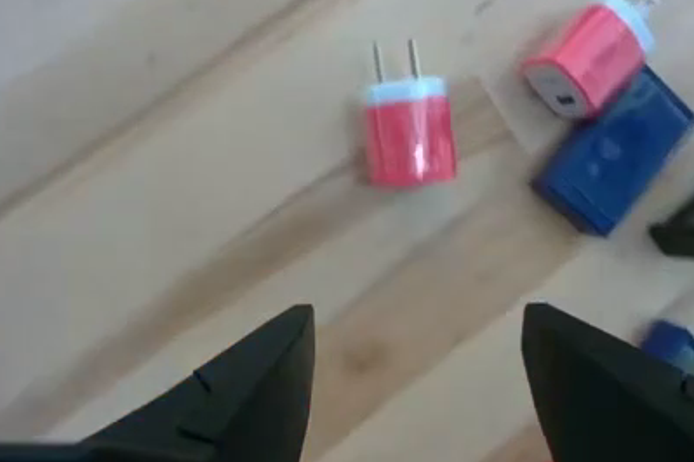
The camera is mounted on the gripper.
Query: If the photo were rotated 180 degrees, which side of the navy block located at column 614, row 150 would the red wall plug be on, right or left?
Result: right
Query: In the camera image, which one lacks the other on its right side: the navy block located at column 614, row 150 or the red wall plug?
Result: the navy block
